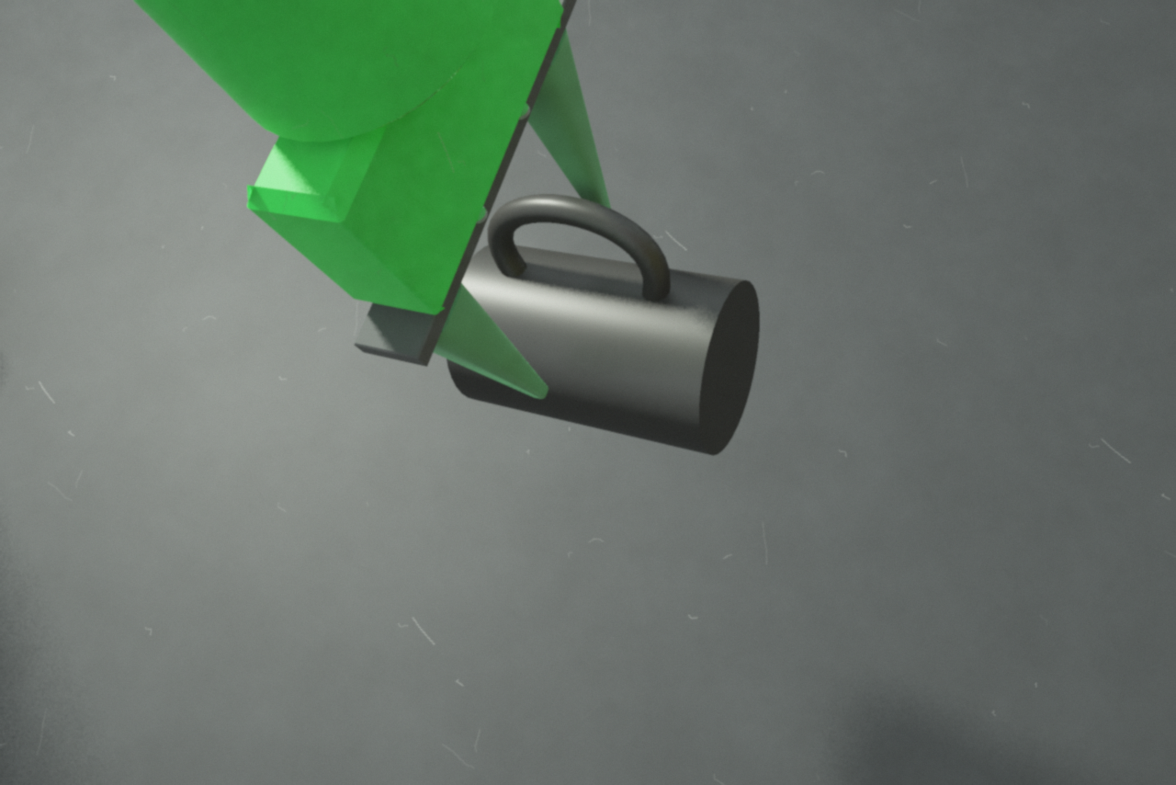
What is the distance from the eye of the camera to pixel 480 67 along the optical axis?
9.56 inches

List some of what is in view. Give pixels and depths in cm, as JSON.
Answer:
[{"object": "mug", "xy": [615, 330], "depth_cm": 34.2}]

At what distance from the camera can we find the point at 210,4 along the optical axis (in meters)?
0.173

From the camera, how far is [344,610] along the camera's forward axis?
596 mm

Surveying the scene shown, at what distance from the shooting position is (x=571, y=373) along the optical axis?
13.83 inches

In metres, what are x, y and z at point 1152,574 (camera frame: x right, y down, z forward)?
(0.342, 0.111, 0.582)

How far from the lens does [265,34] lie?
0.590 ft

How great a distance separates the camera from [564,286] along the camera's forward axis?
0.357 meters

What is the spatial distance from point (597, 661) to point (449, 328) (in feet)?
1.205

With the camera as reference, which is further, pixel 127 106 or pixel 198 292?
pixel 127 106

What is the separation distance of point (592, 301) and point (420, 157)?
0.130 metres

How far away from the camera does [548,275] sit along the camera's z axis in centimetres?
36.2

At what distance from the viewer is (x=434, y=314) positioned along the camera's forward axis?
25.3cm

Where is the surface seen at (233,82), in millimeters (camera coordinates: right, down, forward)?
(-73, -63, 197)

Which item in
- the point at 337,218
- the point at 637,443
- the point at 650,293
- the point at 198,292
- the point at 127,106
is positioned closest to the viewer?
the point at 337,218

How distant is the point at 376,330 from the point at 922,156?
0.566 metres

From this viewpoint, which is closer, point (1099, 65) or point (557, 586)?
point (557, 586)
